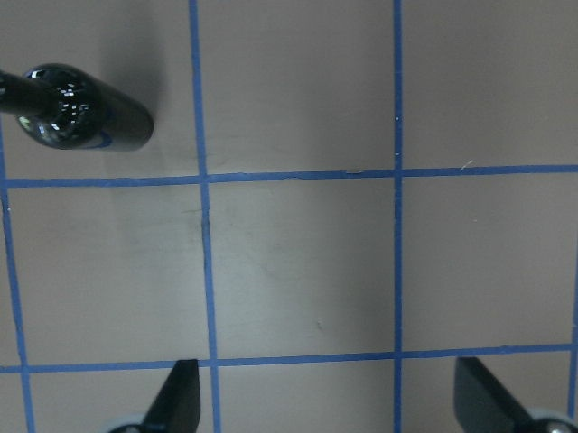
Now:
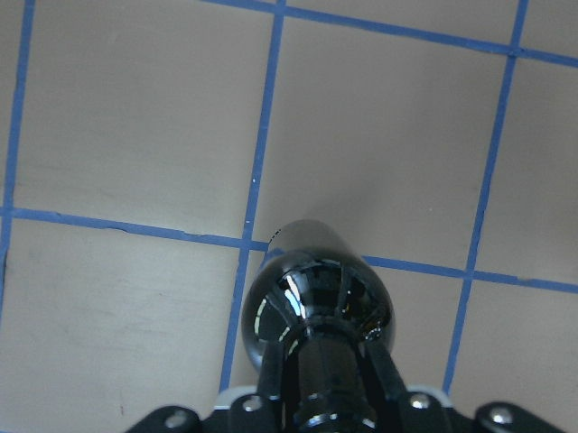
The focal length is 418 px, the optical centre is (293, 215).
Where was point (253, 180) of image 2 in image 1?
[396, 118]
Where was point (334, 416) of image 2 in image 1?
out of view
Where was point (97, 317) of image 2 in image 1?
[288, 253]
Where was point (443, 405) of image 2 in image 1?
on the gripper
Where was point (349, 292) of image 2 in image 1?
moved
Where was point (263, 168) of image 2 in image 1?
[403, 106]
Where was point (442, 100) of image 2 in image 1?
[544, 22]
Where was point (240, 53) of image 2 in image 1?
[371, 12]
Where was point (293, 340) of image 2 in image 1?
moved
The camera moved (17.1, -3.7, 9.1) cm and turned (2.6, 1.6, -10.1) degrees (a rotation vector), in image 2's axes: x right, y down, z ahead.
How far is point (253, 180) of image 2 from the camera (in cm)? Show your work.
Match in image 1: (396, 118)
Lens distortion: small
With the camera's turn undone = (396, 118) rotated by (-2.6, -1.6, 10.1) degrees = (396, 156)
Parallax in x = 396 - 253 = 143 px
Pixels from centre = 396 - 293 = 103 px
Depth = (focal length * move right - pixels from centre * move ahead) / parallax = (418 * 17.1 - 103 * 9.1) / 143 = (7147.8 - 937.3) / 143 = 6210.5 / 143 = 43.4 cm
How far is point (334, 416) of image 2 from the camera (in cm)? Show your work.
Match in image 1: out of view, so can't triangulate
Depth ~ 11.6 cm
